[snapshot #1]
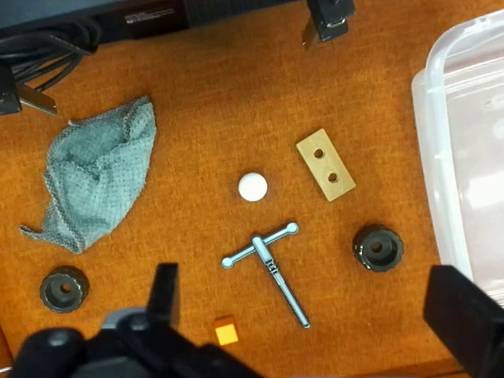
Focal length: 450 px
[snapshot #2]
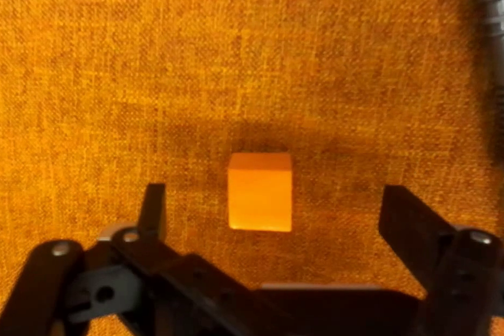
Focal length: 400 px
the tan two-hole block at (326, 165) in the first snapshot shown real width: 0.040 metres
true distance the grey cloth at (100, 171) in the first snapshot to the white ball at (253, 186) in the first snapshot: 0.191 metres
